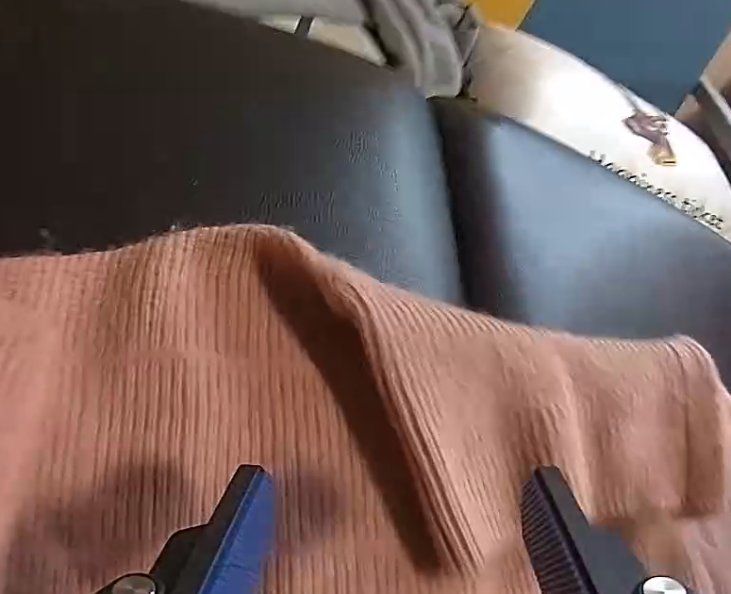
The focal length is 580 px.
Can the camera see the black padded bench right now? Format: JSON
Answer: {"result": true}
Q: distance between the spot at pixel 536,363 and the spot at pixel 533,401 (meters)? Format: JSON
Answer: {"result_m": 0.016}
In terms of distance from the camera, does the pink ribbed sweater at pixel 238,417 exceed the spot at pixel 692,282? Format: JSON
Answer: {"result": false}
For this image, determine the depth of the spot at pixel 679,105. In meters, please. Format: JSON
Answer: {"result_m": 0.916}
